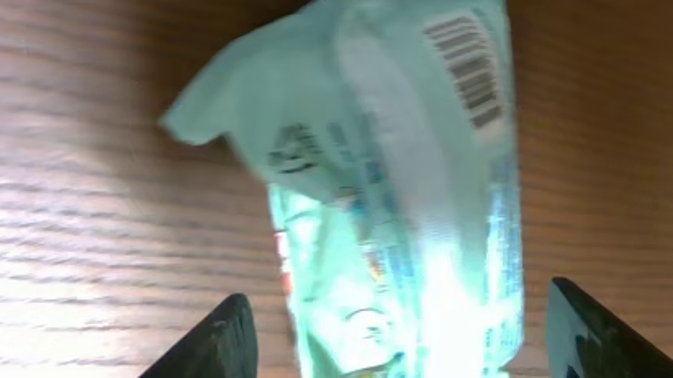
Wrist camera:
- end effector aim correction toward the teal packet near (356,99): left: 1 centimetre, up: 4 centimetres
